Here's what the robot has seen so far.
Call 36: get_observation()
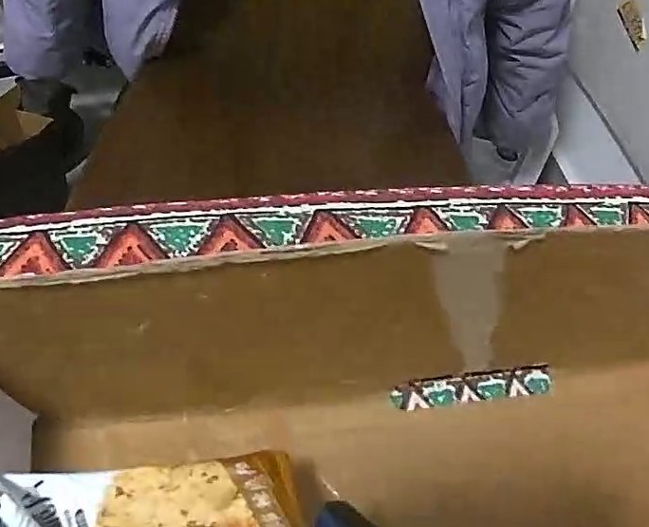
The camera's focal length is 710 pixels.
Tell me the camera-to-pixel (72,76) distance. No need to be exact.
106 cm.

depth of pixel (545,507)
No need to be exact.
21 cm.

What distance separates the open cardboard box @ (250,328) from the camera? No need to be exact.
18 cm.

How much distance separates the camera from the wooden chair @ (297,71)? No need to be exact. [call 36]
90 cm.

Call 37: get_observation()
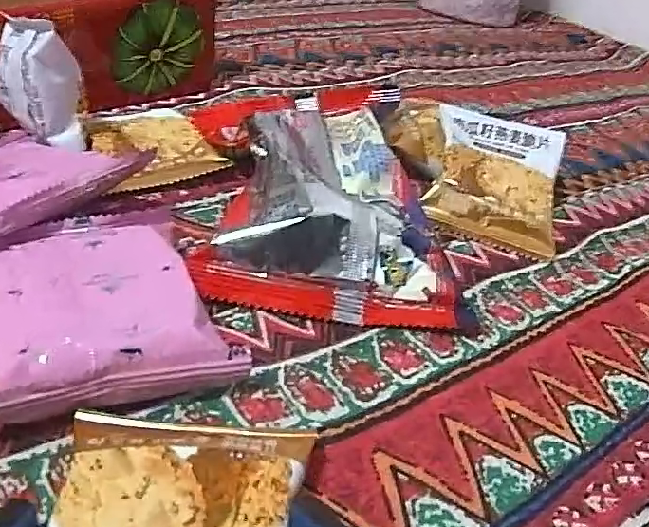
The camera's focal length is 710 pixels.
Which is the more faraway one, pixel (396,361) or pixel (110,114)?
Pixel (110,114).

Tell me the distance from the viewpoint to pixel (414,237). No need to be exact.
26 cm.

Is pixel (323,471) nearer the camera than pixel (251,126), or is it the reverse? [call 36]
Pixel (323,471).

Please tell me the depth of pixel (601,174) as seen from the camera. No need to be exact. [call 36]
122 cm.

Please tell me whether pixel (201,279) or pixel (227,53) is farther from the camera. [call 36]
Pixel (227,53).

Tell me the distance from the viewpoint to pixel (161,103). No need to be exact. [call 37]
40 cm.

